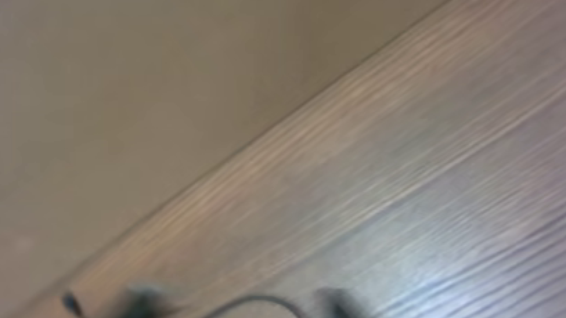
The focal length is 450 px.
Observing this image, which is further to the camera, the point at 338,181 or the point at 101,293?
the point at 101,293

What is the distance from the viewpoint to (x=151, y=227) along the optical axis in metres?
0.617

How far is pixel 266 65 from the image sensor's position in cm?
49.7

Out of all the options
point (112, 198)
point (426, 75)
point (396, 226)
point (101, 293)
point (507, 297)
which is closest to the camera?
point (507, 297)

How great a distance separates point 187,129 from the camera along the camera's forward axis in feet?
1.715

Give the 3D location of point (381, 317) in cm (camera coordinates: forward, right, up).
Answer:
(45.4, 9.6, -15.5)

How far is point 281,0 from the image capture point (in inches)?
17.25

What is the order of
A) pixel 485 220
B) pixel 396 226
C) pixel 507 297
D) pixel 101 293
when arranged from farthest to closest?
1. pixel 101 293
2. pixel 396 226
3. pixel 485 220
4. pixel 507 297

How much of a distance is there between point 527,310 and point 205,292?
0.337 m

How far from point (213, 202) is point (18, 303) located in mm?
361

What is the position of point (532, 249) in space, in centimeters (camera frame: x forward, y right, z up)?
(42.1, 22.2, -8.1)

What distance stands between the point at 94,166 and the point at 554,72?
49.7cm

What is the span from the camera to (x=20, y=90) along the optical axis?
385 mm

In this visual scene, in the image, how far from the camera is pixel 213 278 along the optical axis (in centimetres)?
54.8

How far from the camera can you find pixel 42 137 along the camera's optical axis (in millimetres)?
437

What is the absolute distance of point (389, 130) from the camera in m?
0.517

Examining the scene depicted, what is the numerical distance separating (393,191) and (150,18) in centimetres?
30.3

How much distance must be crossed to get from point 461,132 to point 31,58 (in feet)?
1.384

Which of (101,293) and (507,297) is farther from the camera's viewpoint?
(101,293)

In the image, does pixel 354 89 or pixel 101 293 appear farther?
pixel 101 293

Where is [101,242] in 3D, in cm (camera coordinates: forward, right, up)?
(62.9, -26.1, -12.0)

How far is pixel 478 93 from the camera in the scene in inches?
19.25

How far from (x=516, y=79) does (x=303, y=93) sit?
0.759ft
